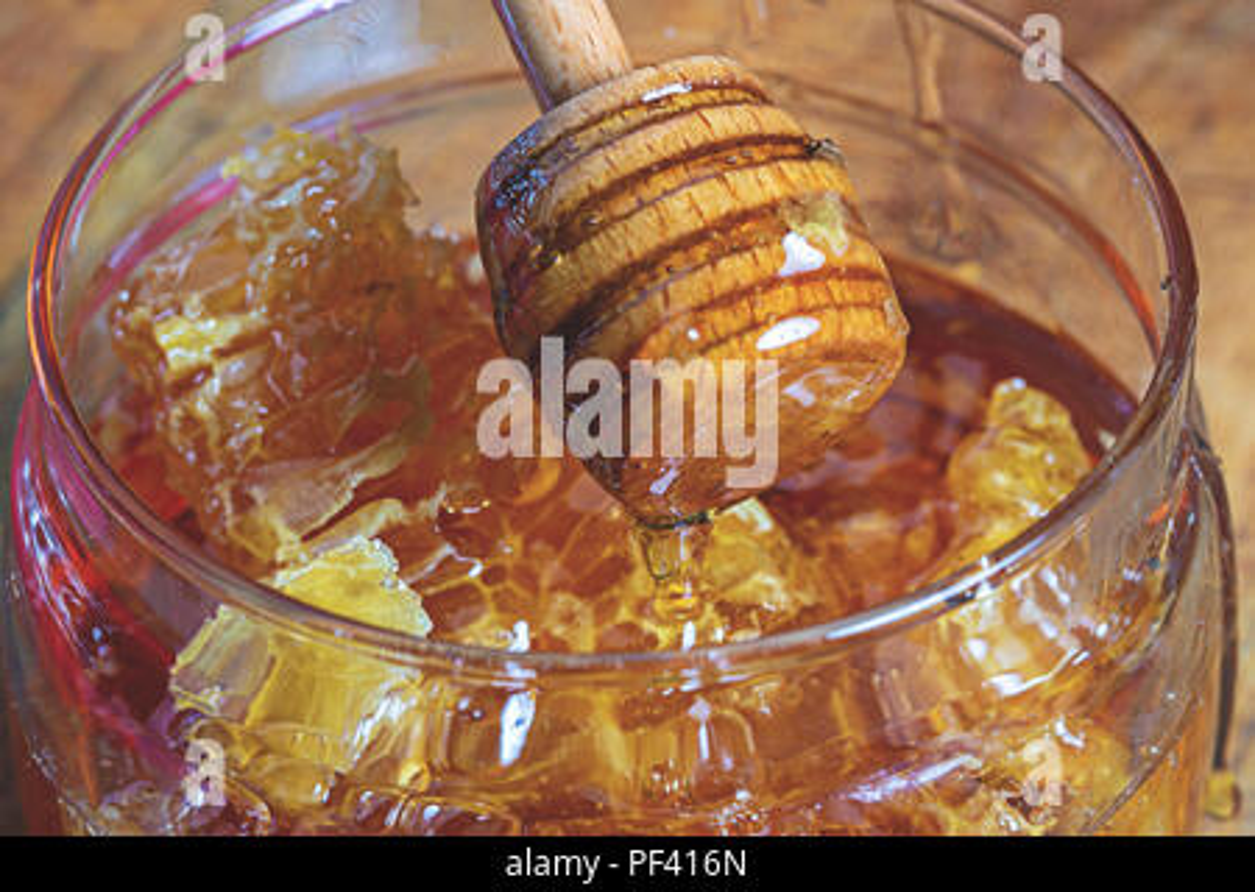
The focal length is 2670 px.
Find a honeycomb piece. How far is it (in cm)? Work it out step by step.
Position in the image: (283, 344)
Edge pixels: (238, 561), (344, 132)
Size in the image = sqrt((344 - 238)**2 + (561 - 132)**2) = 442 px
Physical size ~ 3.7 cm
Depth = focal length * physical size / size in the image = 2670 * 3.7 / 442 = 22.4 cm
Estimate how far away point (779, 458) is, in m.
0.191
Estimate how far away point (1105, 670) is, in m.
0.195
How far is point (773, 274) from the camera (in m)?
0.185
